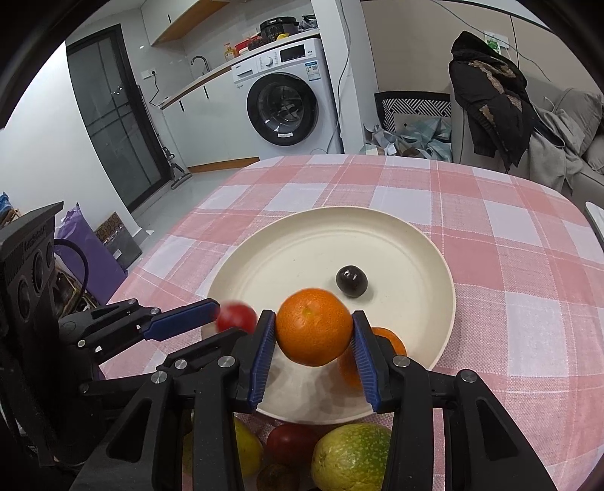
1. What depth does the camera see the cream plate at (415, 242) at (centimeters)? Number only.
18.5
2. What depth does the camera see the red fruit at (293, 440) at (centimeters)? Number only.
9.7
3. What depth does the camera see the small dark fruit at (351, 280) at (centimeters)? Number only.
17.1
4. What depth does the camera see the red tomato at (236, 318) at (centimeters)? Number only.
14.5
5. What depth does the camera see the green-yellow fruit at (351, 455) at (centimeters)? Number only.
7.3
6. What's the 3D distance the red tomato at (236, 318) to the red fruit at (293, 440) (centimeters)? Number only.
8.5
